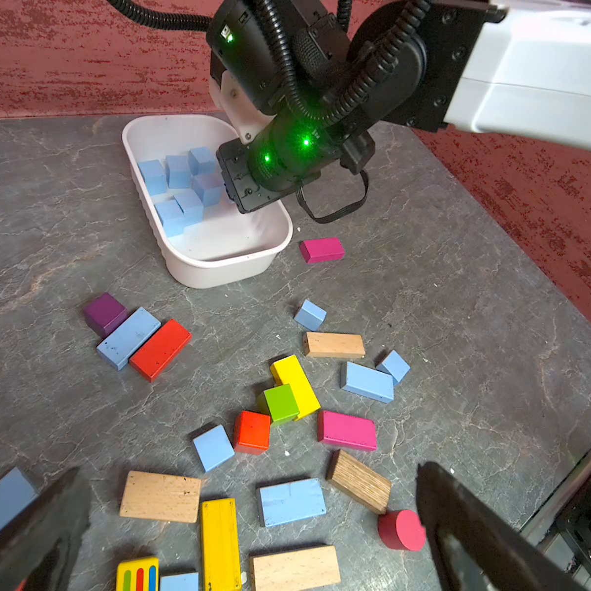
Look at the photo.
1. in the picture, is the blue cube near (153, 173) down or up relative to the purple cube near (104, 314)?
Up
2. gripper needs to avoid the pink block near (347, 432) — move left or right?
Left
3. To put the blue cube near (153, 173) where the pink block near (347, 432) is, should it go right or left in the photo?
Right
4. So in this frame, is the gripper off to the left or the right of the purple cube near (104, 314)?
Right
